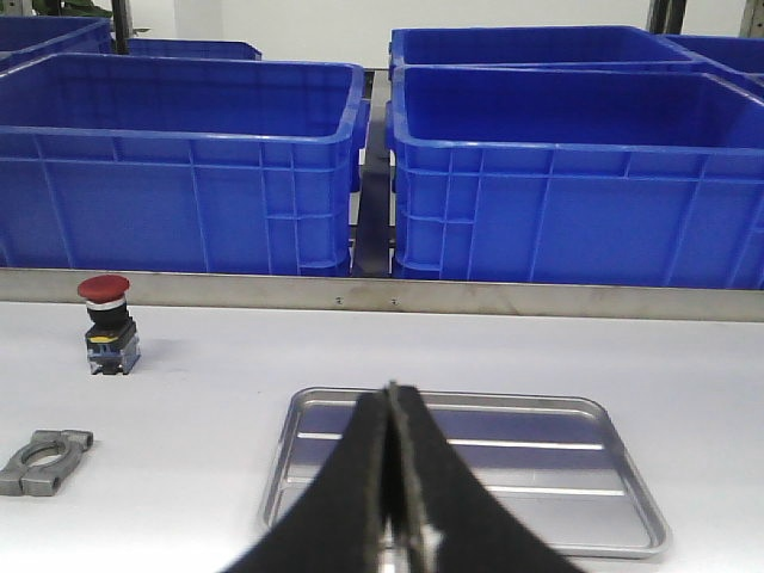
Query: Advance the TCP 60 cm along its approach direction: would it remain short of the tray located at (547, 454)?
Options: Yes | No
Result: No
Query: From the end effector's own viewpoint, up or down to point at the tray located at (547, 454)?
Options: down | up
Result: down
Query: how far left-right is the tray located at (547, 454) relative to the hand
Options: 11.0 cm left | 11.0 cm right
Result: 11.0 cm right
